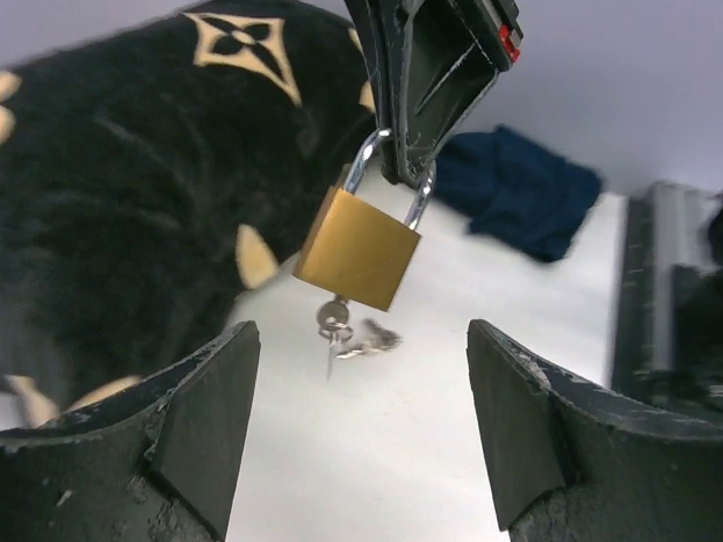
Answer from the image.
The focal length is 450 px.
Prompt: Quick check: how far is the point at (33, 356) from the point at (331, 95) (centimetres)?
Response: Around 37.6 cm, point to point.

Prompt: Quick one: the point at (233, 185) nearer the lens than the point at (331, 95)?
Response: yes

Prompt: For the point at (33, 356) and the point at (53, 492), whose distance to the camera is larger?
Response: Looks like the point at (33, 356).

